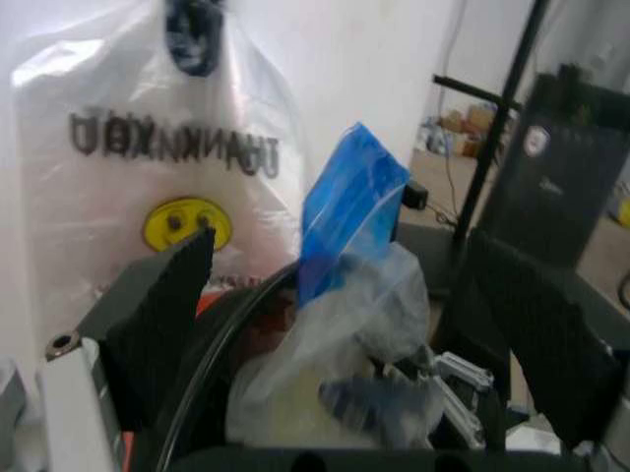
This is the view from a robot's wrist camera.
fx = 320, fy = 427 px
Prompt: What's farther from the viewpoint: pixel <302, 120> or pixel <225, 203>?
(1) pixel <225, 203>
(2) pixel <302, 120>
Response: 2

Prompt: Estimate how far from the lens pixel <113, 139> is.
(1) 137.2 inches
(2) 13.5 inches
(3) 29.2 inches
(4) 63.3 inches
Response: 2

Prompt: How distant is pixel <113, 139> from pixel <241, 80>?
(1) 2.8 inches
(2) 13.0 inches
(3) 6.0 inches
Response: 3

